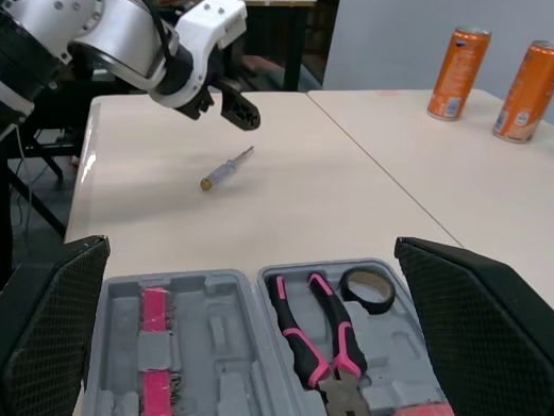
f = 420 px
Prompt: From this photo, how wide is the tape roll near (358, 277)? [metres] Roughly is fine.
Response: 0.04

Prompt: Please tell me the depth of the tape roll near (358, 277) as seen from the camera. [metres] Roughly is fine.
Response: 0.35

